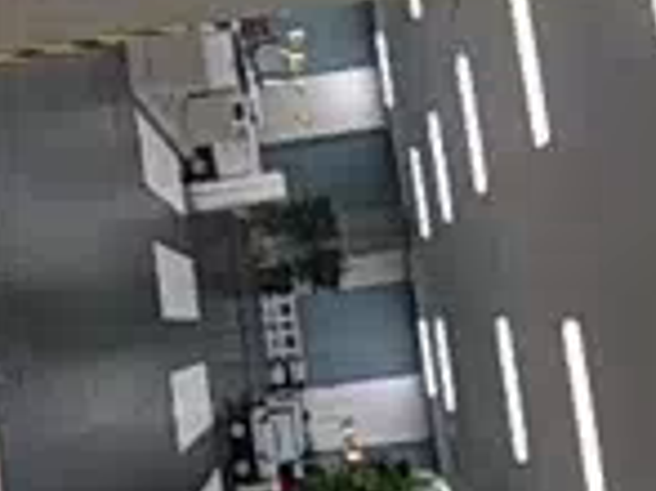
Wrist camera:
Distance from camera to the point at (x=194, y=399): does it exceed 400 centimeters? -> yep
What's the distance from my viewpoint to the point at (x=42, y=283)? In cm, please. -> 401.0 centimeters
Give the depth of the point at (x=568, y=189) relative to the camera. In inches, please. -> 244.9 inches
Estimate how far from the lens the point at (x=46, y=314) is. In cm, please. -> 399.4 centimeters
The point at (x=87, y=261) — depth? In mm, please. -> 4836 millimeters
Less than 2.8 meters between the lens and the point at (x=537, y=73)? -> nope
